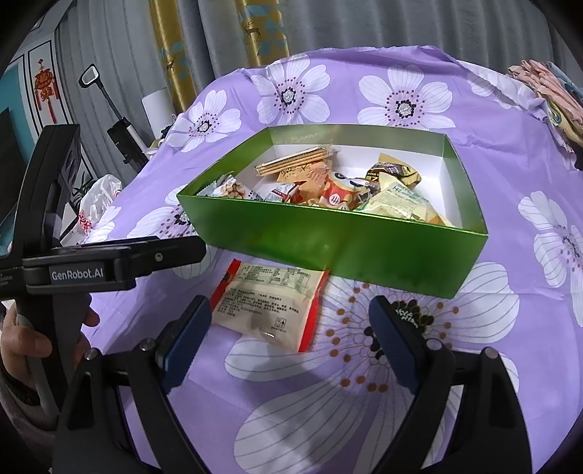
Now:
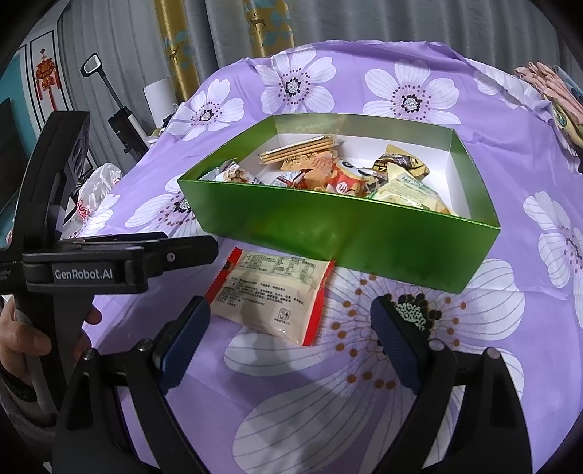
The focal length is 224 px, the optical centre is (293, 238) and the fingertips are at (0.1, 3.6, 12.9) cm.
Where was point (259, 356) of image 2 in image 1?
[257, 363]
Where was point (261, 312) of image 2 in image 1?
[259, 321]
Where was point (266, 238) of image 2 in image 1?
[262, 249]
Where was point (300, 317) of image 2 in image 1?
[295, 325]
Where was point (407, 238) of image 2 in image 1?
[397, 248]
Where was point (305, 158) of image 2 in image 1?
[300, 169]
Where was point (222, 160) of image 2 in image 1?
[220, 174]
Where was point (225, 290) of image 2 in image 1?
[225, 301]
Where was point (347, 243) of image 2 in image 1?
[341, 253]
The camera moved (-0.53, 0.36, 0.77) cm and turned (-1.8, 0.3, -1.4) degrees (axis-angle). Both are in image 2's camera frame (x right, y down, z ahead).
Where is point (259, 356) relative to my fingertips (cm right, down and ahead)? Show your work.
Same point in image 1: (257, 363)
Lens distortion: too large to triangulate
Depth by eye: about 13.3 cm
Right of the camera: about -2.3 cm
Down from the camera: about 7.9 cm
From the fingertips = (right, down, depth) - fingertips = (-2.3, 7.9, 13.3) - (0.1, 3.6, 12.9) = (-2.4, 4.3, 0.4) cm
Is that point where the fingertips would close? no
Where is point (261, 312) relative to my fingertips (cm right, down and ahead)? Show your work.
Same point in image 1: (259, 321)
Lens distortion: small
With the camera's turn undone = (259, 321) rotated by (1.8, -0.3, 1.4) degrees = (256, 312)
Parallax in x = 256 - 261 = -5 px, too small to triangulate
Depth by eye: about 14.8 cm
Right of the camera: about -2.2 cm
Down from the camera: about 5.1 cm
From the fingertips = (right, down, depth) - fingertips = (-2.2, 5.1, 14.8) - (0.1, 3.6, 12.9) = (-2.3, 1.5, 1.9) cm
Is that point where the fingertips would close? no
